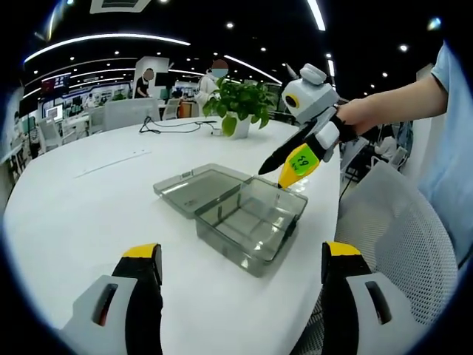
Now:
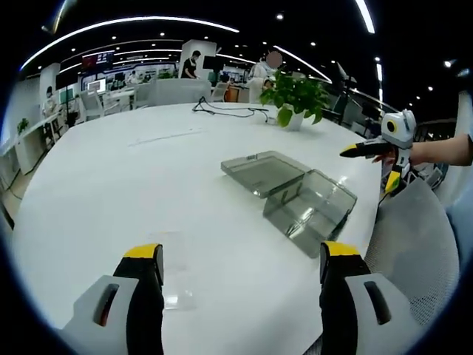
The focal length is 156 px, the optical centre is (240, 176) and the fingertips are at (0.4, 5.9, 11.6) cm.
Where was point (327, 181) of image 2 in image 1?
[270, 187]
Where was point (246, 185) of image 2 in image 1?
[175, 206]
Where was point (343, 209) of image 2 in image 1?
[291, 214]
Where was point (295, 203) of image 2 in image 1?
[237, 216]
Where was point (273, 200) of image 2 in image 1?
[204, 219]
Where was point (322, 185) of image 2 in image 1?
[266, 191]
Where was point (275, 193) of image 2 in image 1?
[204, 212]
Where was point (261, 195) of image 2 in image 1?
[188, 216]
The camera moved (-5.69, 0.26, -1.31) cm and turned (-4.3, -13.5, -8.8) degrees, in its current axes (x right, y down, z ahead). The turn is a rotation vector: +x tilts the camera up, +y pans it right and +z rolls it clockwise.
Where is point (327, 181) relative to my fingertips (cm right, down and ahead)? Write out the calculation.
In image 1: (270, 187)
Lens distortion: too large to triangulate
Estimated depth ≈ 28.8 cm
Right of the camera ≈ 17.9 cm
Down from the camera ≈ 1.0 cm
Offset = (right, down, depth) - fingertips = (17.9, 1.0, 28.8) - (0.4, 5.9, 11.6) = (17.5, -4.9, 17.2) cm
Between the fingers? no
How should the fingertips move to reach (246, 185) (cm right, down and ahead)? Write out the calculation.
In image 1: (175, 206)
Lens distortion: too large to triangulate
Estimated depth ≈ 25.3 cm
Right of the camera = (x - centre x) × depth / focal length = (246 - 240) × 25.3 / 156 = 1.0 cm
Down from the camera = (y - centre y) × depth / focal length = (185 - 176) × 25.3 / 156 = 1.5 cm
Offset = (right, down, depth) - fingertips = (1.0, 1.5, 25.3) - (0.4, 5.9, 11.6) = (0.6, -4.4, 13.7) cm
Between the fingers? no
